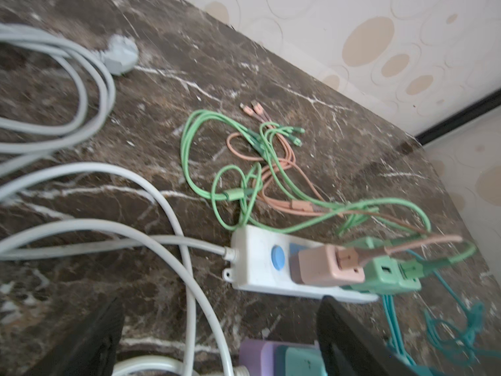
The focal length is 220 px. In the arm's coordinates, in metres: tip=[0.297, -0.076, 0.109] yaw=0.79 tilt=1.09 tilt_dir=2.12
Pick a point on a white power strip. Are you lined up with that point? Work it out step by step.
White power strip: pixel (257, 272)
Going straight down, the gripper lands at: (161, 323)
Error right in the image ≈ 0.072 m
Error up in the image ≈ 0.035 m
Image right, in the arm's axes = (cos(yaw), sin(yaw)) = (cos(0.79), sin(0.79)) = (0.704, 0.710)
Image up, in the arm's axes = (-sin(yaw), cos(yaw)) = (-0.710, 0.704)
Move = error right * image right + error up * image up = 0.072 * (0.704, 0.710) + 0.035 * (-0.710, 0.704) = (0.026, 0.076) m
New position = tip + move = (0.297, -0.076) + (0.026, 0.076) = (0.323, 0.000) m
Distance to move = sqrt(0.026^2 + 0.076^2) = 0.080 m
Lined up (within 0.02 m)? 0.080 >= 0.02, so no
